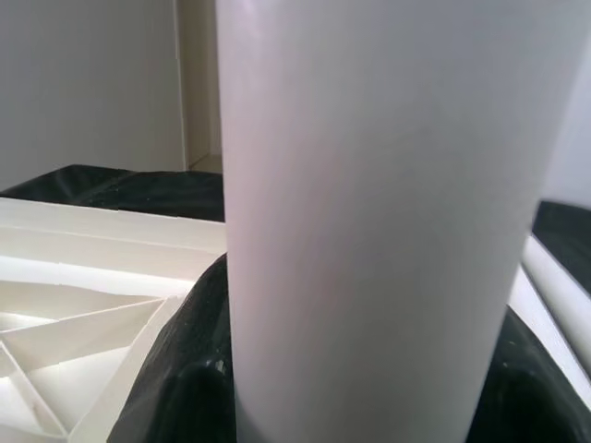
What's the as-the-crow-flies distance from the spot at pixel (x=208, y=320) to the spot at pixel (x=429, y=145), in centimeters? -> 4.4 cm
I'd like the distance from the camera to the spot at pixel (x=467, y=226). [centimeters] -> 5.1 cm
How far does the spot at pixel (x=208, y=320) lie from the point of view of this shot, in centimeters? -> 6.2 cm
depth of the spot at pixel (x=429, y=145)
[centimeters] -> 4.6 cm
